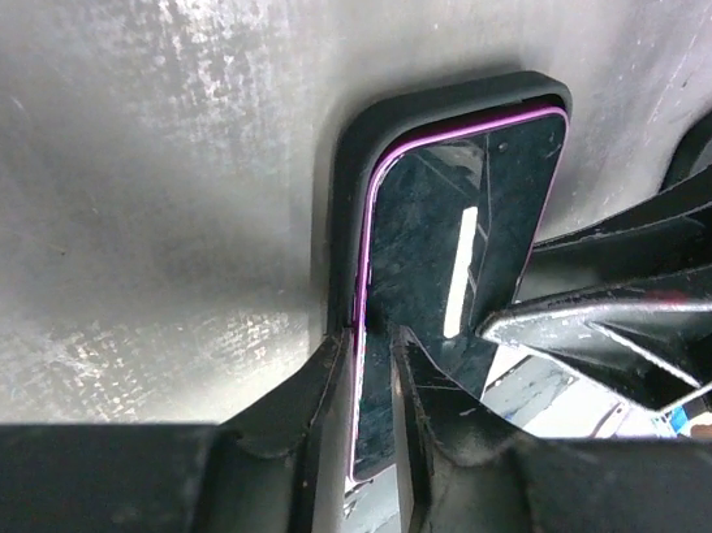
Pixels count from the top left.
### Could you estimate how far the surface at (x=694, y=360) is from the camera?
Approximately 177 millimetres.

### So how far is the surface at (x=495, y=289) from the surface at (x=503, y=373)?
Approximately 151 millimetres.

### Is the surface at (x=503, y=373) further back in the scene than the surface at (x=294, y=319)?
Yes.

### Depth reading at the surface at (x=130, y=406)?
Approximately 125 millimetres.

